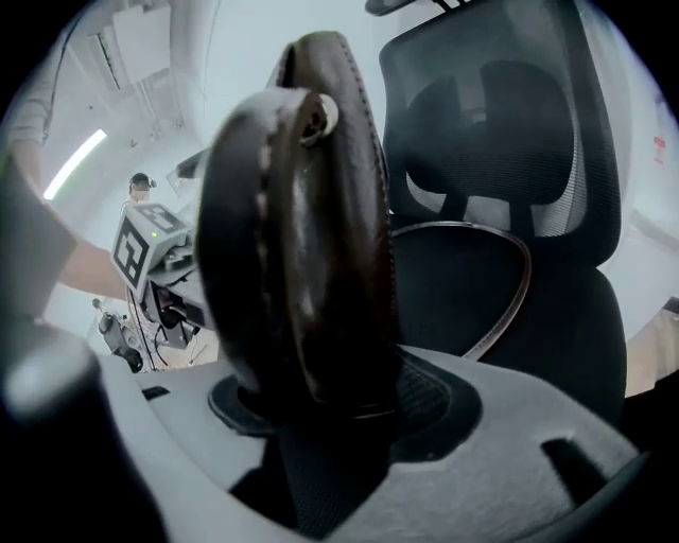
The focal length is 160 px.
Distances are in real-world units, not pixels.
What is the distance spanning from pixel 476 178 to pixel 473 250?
0.138 m

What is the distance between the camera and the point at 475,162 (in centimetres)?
19.8

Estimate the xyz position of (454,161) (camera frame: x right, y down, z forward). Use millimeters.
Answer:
(209, -196, 227)

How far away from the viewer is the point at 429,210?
32.9 centimetres

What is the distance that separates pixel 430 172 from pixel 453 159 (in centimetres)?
5.6

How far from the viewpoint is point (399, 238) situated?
269 mm

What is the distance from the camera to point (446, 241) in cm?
23.5

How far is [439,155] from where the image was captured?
9.59 inches

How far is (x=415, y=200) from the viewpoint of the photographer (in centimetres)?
34.6

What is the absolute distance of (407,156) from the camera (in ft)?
0.969

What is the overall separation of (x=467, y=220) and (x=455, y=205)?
38mm

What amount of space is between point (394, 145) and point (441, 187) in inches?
5.83

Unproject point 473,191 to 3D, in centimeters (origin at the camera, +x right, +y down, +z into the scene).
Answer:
(24.1, -13.9, 22.7)

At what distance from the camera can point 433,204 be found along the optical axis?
31.3 cm
